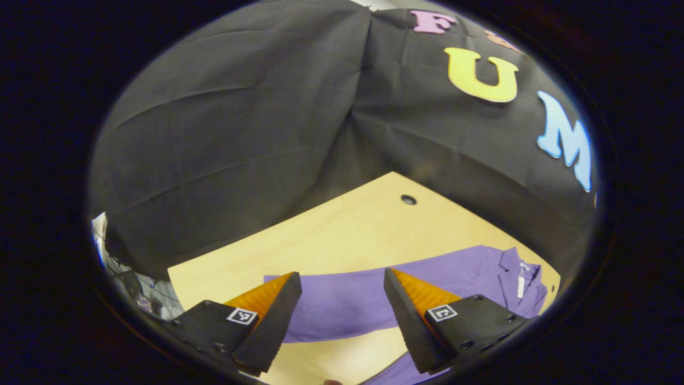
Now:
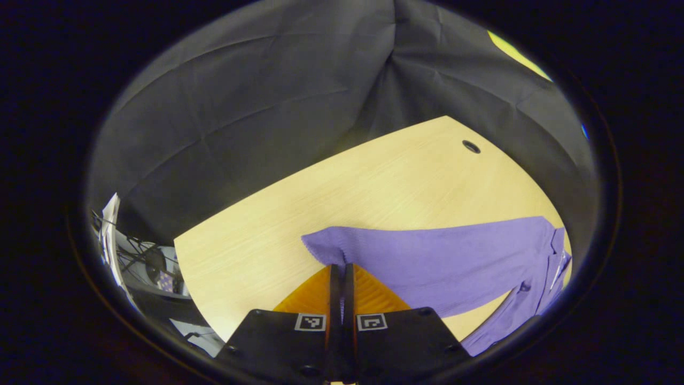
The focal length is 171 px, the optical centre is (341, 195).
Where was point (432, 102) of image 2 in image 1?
[381, 160]
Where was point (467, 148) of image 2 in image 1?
[404, 202]
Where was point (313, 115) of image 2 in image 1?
[277, 174]
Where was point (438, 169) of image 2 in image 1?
[376, 223]
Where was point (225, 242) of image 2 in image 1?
[209, 278]
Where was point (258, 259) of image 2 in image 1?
[235, 291]
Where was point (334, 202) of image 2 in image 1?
[290, 253]
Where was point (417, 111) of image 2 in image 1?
[368, 170]
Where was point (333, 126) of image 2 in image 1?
[295, 184]
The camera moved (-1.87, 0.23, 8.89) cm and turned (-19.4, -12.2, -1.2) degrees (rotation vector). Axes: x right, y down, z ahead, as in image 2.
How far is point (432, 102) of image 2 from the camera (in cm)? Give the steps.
In image 1: (381, 160)
Lens distortion: too large to triangulate
Depth by eye ≈ 61.7 cm
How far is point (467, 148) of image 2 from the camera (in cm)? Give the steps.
In image 1: (404, 202)
Lens distortion: too large to triangulate
Depth by eye ≈ 35.5 cm
